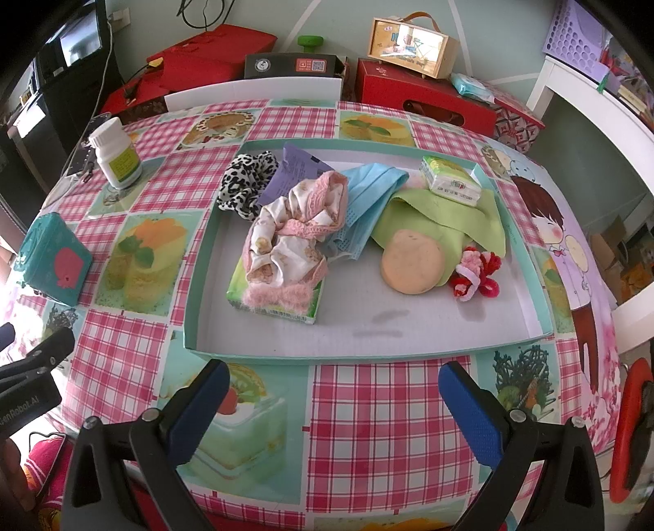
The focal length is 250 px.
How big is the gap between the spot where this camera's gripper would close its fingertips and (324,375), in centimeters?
4.4

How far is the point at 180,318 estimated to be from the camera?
0.178 meters

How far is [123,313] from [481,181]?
1.392 ft

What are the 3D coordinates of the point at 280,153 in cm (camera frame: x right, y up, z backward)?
(-5.9, 15.5, -25.6)

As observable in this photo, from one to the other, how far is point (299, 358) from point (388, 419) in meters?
0.076

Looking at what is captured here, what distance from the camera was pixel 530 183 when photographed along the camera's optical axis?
30.7 cm

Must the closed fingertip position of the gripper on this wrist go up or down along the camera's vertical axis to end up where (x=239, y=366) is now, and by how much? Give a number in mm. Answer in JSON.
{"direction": "down", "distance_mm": 20}

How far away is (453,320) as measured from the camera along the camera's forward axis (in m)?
0.188

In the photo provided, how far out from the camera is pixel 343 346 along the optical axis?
0.175 metres

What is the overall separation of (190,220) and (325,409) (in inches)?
8.51

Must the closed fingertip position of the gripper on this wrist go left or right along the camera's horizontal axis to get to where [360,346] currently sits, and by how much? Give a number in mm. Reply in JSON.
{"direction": "right", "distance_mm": 20}

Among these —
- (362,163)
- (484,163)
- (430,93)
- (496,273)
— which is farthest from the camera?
(430,93)

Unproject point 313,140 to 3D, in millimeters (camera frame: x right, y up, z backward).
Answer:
(-20, 165, -246)

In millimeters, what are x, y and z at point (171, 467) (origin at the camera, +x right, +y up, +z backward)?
(-42, -47, -42)

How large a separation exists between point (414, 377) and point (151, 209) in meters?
0.319

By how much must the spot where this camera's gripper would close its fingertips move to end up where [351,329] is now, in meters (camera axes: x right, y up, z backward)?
(0.013, 0.007, -0.052)

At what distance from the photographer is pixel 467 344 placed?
0.591 feet

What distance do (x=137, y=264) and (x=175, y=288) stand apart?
2.52 inches

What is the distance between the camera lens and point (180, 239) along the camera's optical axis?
210mm

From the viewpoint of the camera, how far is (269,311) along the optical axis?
0.175m

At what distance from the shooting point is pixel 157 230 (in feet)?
0.703

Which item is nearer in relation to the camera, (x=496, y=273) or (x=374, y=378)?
(x=374, y=378)

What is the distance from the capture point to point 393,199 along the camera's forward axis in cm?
19.5

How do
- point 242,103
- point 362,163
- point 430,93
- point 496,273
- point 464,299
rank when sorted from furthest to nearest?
point 430,93 → point 242,103 → point 362,163 → point 496,273 → point 464,299

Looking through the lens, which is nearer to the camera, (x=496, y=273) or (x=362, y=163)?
(x=496, y=273)

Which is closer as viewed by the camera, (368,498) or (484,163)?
(368,498)

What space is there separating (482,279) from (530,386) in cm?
11.4
